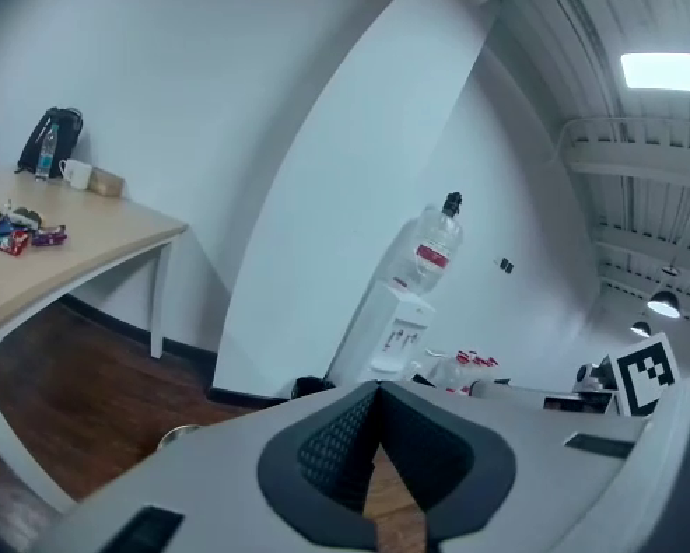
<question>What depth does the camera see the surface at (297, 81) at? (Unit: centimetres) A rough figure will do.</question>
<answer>80</answer>
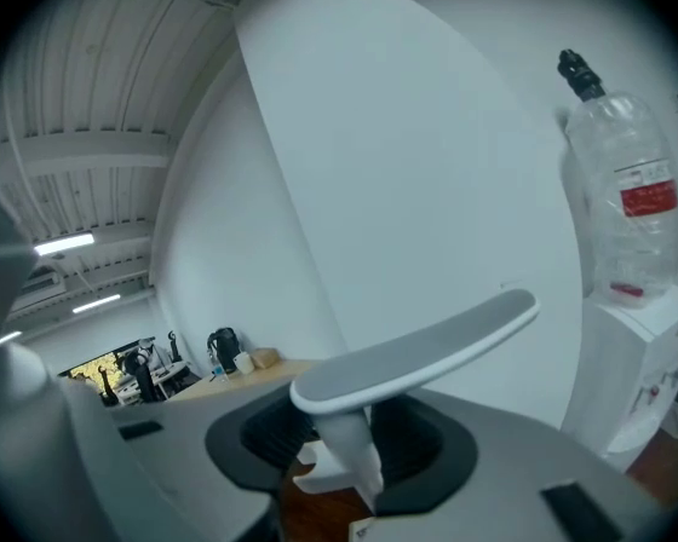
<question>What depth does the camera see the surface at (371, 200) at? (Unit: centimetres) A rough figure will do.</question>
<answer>35</answer>
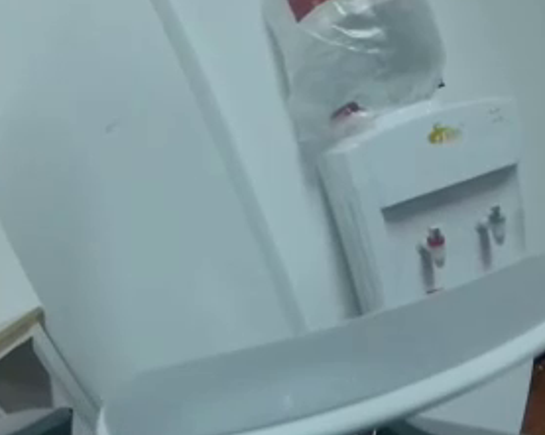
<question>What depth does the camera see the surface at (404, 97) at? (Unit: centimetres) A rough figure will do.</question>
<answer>48</answer>
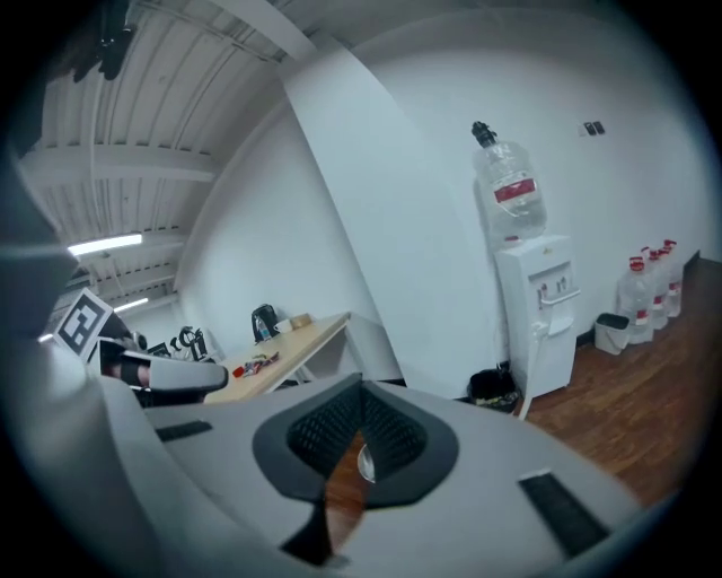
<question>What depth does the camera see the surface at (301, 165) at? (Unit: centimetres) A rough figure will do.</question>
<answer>116</answer>
